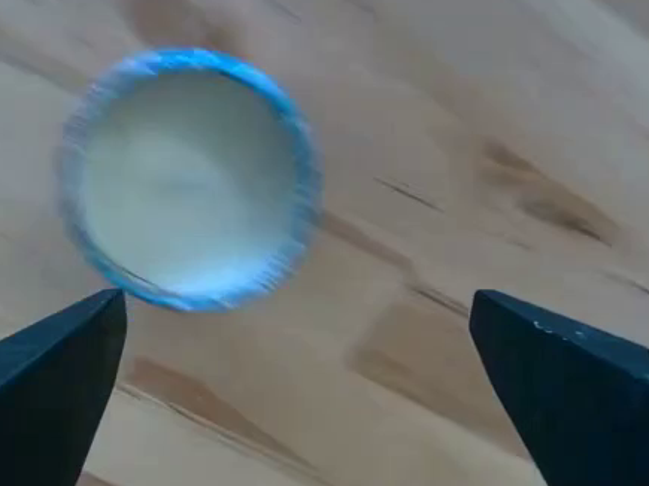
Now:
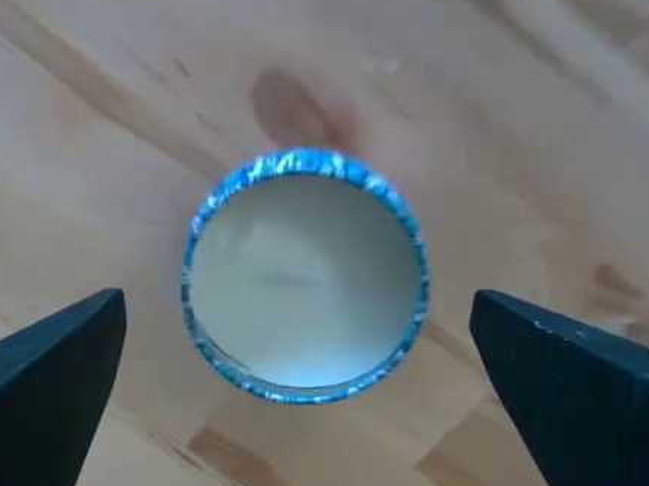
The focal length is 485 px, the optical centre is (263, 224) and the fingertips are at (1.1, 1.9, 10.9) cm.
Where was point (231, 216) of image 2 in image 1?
[109, 128]
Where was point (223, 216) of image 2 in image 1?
[99, 128]
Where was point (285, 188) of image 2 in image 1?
[158, 89]
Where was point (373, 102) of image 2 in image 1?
[254, 0]
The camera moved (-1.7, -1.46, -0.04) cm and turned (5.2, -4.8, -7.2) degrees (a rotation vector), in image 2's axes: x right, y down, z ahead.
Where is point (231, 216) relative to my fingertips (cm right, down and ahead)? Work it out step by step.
Match in image 1: (109, 128)
Lens distortion: small
Corrected for the turn = (109, 128) rotated by (-5.2, 4.8, 7.2) degrees = (164, 159)
Disparity in x = 164 - 231 = -67 px
Pixels from centre = 164 - 263 = -99 px
Depth = (focal length · move right - pixels from centre · move ahead) / disparity = (485 · (-1.7) - (-99) · (-0.04)) / (-67) = (-824.5 - 3.96) / (-67) = -828.46 / (-67) = 12.4 cm
Right of the camera = (x - centre x) · depth / focal length = (231 - 263) · 12.4 / 485 = -0.8 cm
Down from the camera = (y - centre y) · depth / focal length = (216 - 224) · 12.4 / 485 = -0.2 cm
From the fingertips = (right, down, depth) - fingertips = (-0.8, -0.2, 12.4) - (1.1, 1.9, 10.9) = (-1.9, -2.1, 1.5) cm
Is that point where the fingertips would close? no
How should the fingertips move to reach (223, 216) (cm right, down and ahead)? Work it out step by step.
Match in image 1: (99, 128)
Lens distortion: small
Corrected for the turn = (99, 128) rotated by (-5.2, 4.8, 7.2) degrees = (155, 158)
Disparity in x = 155 - 223 = -68 px
Pixels from centre = 155 - 263 = -108 px
Depth = (focal length · move right - pixels from centre · move ahead) / disparity = (485 · (-1.7) - (-108) · (-0.04)) / (-68) = (-824.5 - 4.32) / (-68) = -828.82 / (-68) = 12.2 cm
Right of the camera = (x - centre x) · depth / focal length = (223 - 263) · 12.2 / 485 = -1.0 cm
Down from the camera = (y - centre y) · depth / focal length = (216 - 224) · 12.2 / 485 = -0.2 cm
From the fingertips = (right, down, depth) - fingertips = (-1.0, -0.2, 12.2) - (1.1, 1.9, 10.9) = (-2.1, -2.1, 1.3) cm
Is that point where the fingertips would close? no
